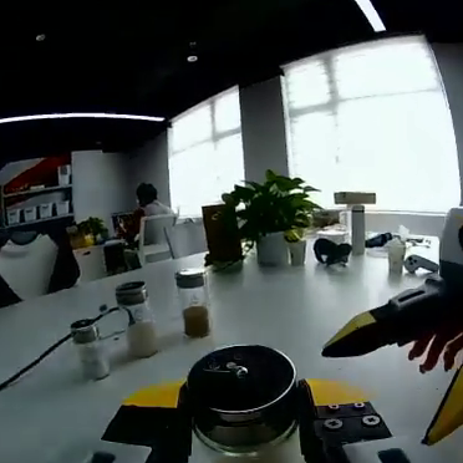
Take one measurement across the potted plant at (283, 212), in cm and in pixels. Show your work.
Physical size ~ 29.0 cm
Opposite edges: (240, 234), (310, 200)
Size in pixels = sqrt((310 - 240)**2 + (234 - 200)**2) = 78 px
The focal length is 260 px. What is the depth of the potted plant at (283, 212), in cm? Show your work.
Distance = focal length * physical size / size in pixels = 260 * 29.0 / 78 = 96.7 cm
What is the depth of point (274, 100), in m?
2.50
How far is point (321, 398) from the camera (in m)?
0.08
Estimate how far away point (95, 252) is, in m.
2.42
